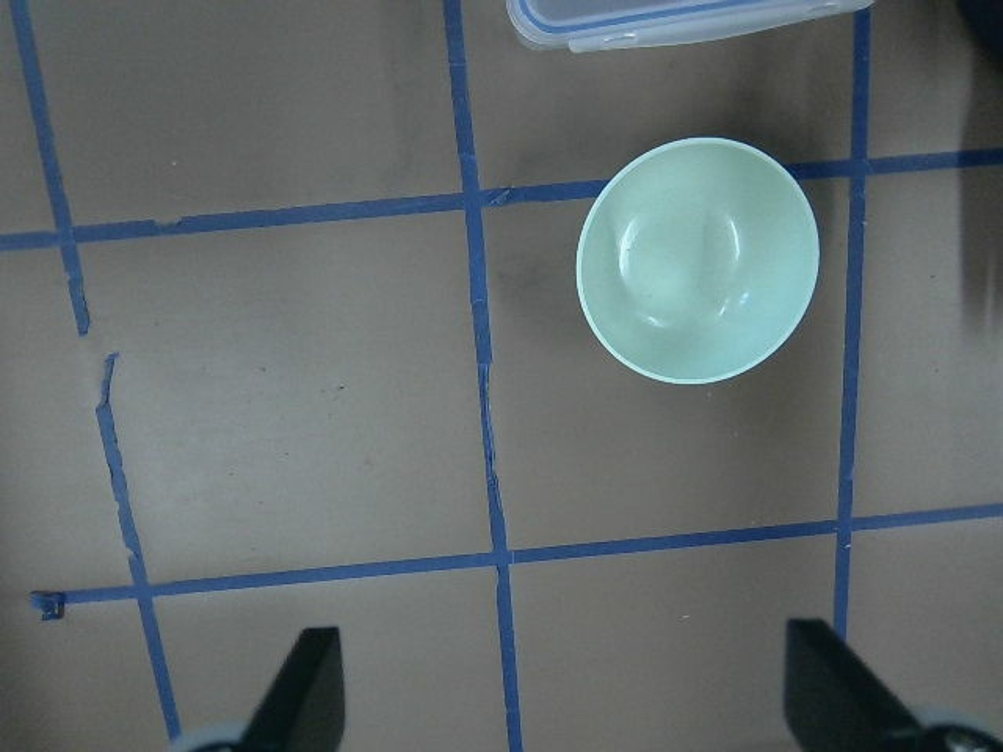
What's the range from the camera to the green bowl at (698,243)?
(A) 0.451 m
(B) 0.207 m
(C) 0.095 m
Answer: (A)
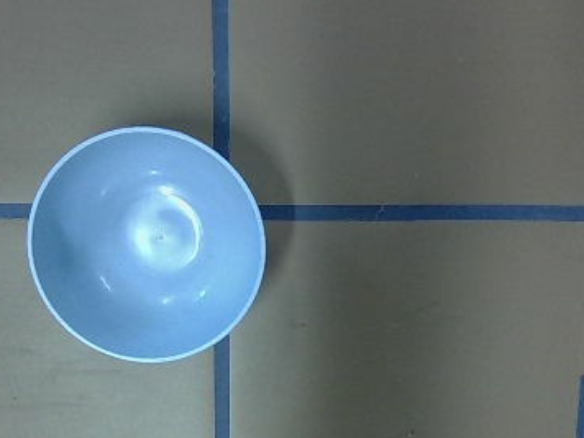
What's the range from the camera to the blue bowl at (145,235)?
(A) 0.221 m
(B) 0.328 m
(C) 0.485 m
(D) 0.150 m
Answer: (C)
